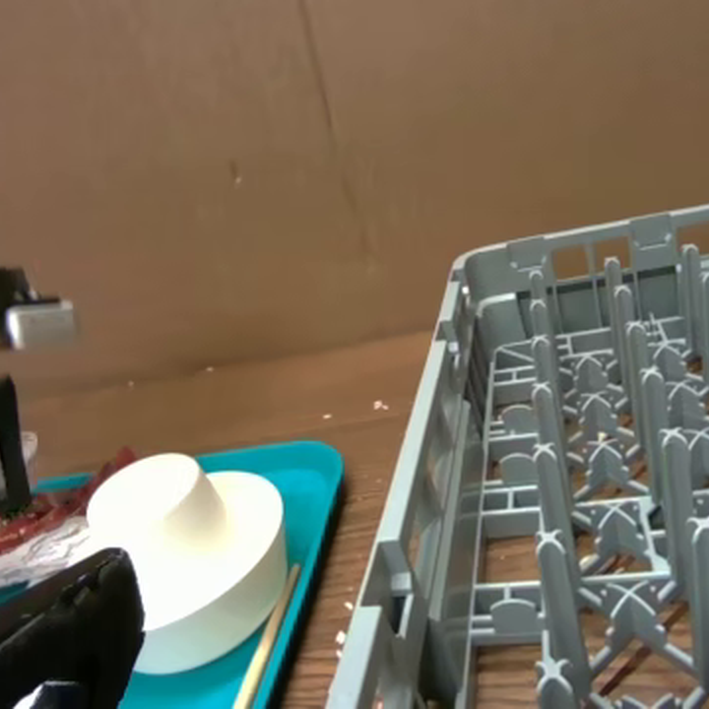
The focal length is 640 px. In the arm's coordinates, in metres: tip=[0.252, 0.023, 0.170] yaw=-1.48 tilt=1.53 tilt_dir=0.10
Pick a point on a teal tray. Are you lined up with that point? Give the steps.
Teal tray: at (300, 465)
Spot straight below the gripper: below the image
Error right in the image ≈ -0.150 m
Error up in the image ≈ 0.309 m
Image right, in the arm's axes = (cos(yaw), sin(yaw)) = (cos(-1.48), sin(-1.48)) = (0.091, -0.996)
Image up, in the arm's axes = (-sin(yaw), cos(yaw)) = (0.996, 0.091)
Move = error right × image right + error up × image up = -0.150 × (0.091, -0.996) + 0.309 × (0.996, 0.091) = (0.294, 0.178) m
Goal = tip + move = (0.252, 0.023) + (0.294, 0.178) = (0.546, 0.201) m
Distance to move = √(0.294² + 0.178²) = 0.344 m
Lined up (within 0.02 m)? 0.344 ≥ 0.02, so no
